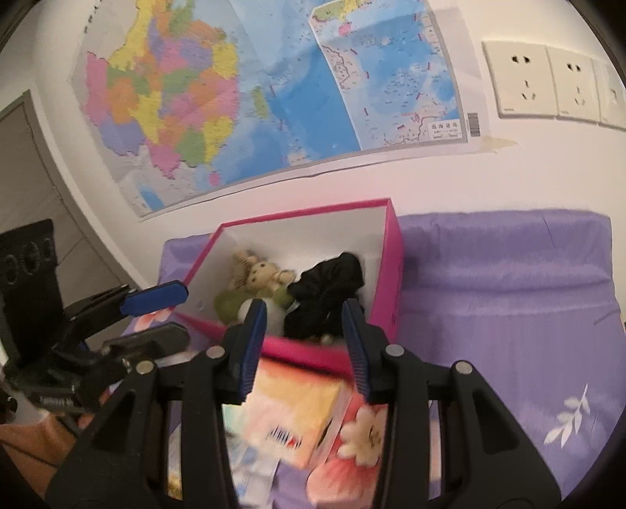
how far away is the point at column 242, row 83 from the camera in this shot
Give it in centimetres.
26.2 cm

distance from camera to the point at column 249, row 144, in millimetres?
331 mm

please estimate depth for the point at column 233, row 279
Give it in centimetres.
39.4 cm

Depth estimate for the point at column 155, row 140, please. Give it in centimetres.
40.3 cm

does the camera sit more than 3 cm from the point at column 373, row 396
yep

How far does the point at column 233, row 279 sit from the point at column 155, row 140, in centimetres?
33.8 cm

